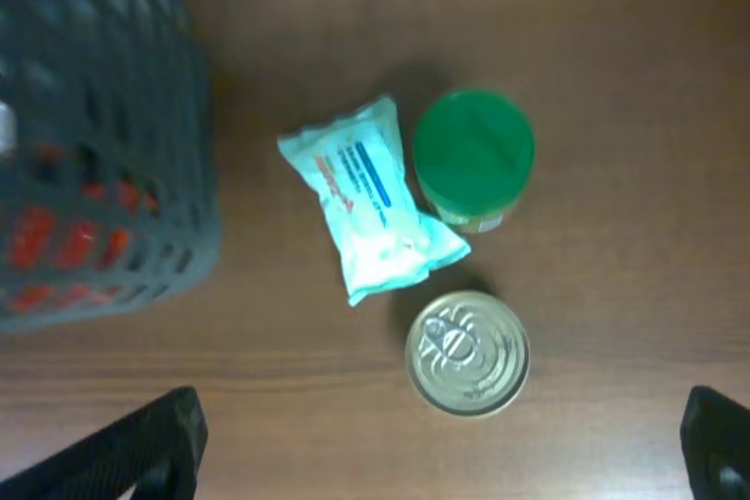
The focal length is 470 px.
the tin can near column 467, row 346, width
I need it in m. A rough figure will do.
Approximately 0.07 m.
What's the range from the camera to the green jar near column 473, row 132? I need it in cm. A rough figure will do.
Approximately 25 cm.
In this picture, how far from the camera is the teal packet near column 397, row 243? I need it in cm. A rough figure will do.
Approximately 30 cm.
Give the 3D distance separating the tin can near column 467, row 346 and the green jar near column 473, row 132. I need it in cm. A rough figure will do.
Approximately 13 cm.
